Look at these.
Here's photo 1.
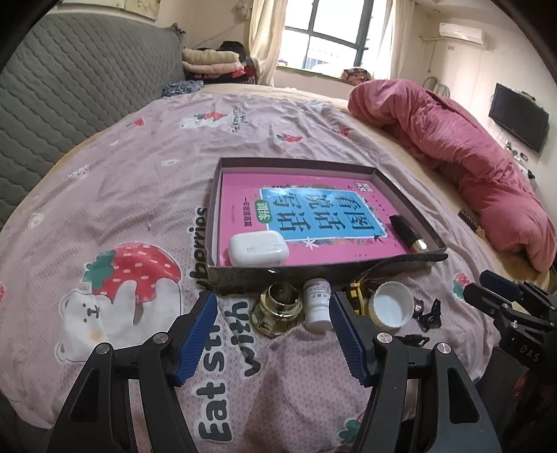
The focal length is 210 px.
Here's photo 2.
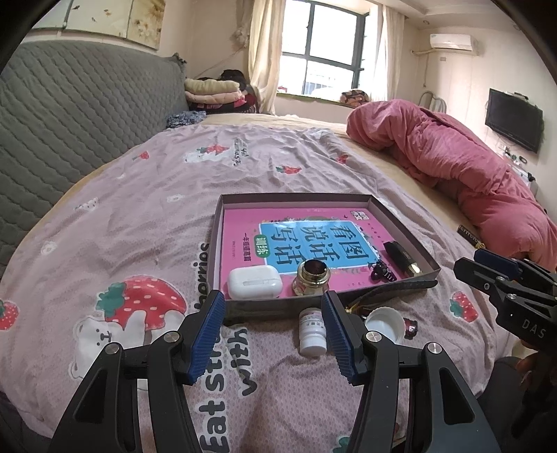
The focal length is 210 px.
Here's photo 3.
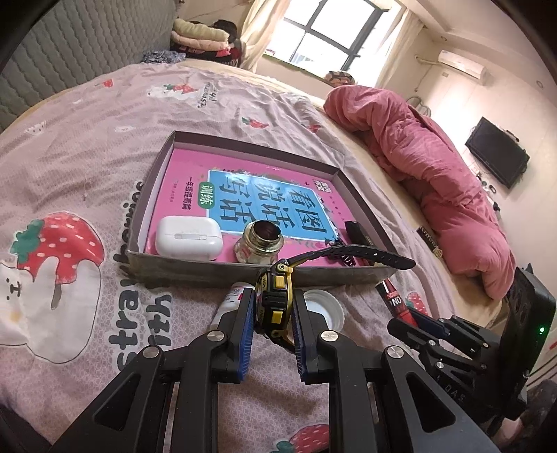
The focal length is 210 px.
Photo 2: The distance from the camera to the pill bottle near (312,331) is 18.7 centimetres.
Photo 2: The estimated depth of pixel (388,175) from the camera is 67.3 centimetres.
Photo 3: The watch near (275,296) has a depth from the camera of 10.2 centimetres.
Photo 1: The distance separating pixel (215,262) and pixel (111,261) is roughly 11.9 centimetres.
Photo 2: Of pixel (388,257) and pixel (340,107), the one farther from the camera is pixel (340,107).
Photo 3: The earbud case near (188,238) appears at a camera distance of 16.3 centimetres.
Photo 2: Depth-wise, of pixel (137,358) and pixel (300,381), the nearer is pixel (137,358).
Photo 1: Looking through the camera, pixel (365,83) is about 81.2 centimetres away.
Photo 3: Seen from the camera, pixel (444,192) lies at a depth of 48.1 centimetres.
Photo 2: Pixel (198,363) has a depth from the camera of 7.0 centimetres.
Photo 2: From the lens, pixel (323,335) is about 18.6 centimetres away.
